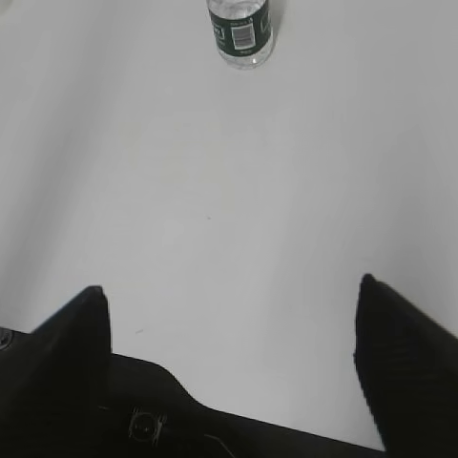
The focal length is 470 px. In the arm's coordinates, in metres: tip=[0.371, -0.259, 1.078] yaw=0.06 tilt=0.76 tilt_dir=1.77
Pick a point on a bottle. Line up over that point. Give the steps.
Bottle: pixel (239, 32)
Where the gripper would land: (270, 351)
Error right in the picture ~ -0.016 m
Error up in the picture ~ 0.272 m
Picture right, in the arm's axes = (cos(yaw), sin(yaw)) = (cos(0.06), sin(0.06)) = (0.998, 0.060)
Picture up, in the arm's axes = (-sin(yaw), cos(yaw)) = (-0.060, 0.998)
Move = error right * picture right + error up * picture up = -0.016 * (0.998, 0.060) + 0.272 * (-0.060, 0.998) = (-0.032, 0.270) m
New position = tip + move = (0.371, -0.259) + (-0.032, 0.270) = (0.339, 0.011) m
Length of the move = sqrt((-0.032)**2 + 0.270**2) = 0.272 m
Lined up before the move (within 0.02 m)? 0.272 >= 0.02, so no
